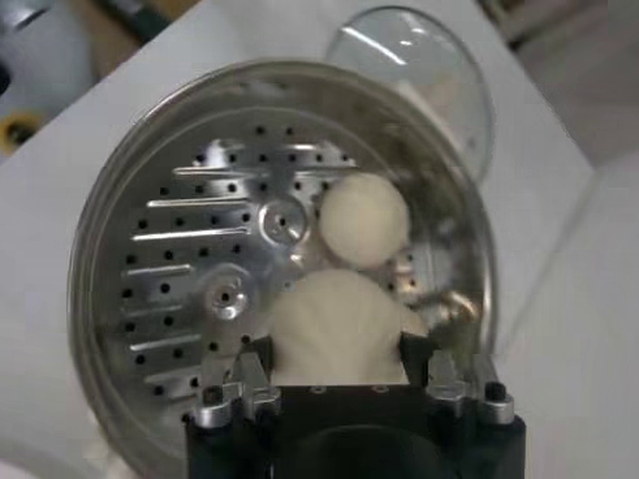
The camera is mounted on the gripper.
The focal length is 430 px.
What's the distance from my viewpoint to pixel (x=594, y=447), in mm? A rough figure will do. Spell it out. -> four hundred forty-nine millimetres
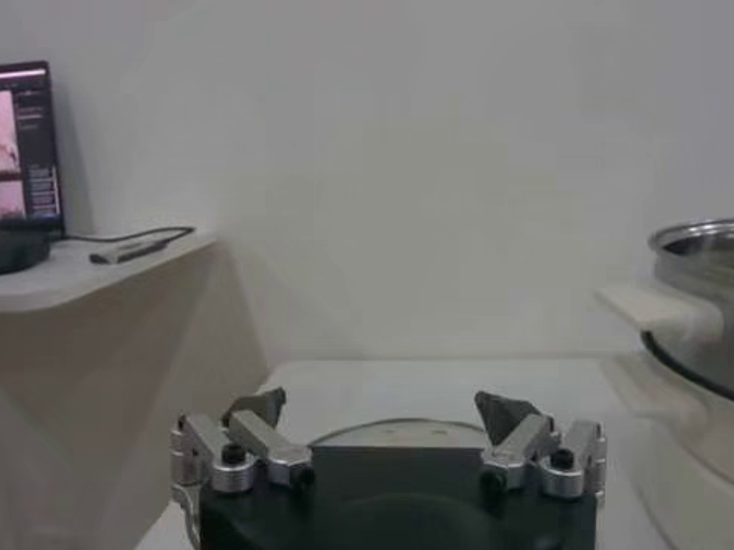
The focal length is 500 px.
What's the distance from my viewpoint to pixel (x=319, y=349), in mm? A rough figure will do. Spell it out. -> seven hundred fifty-four millimetres
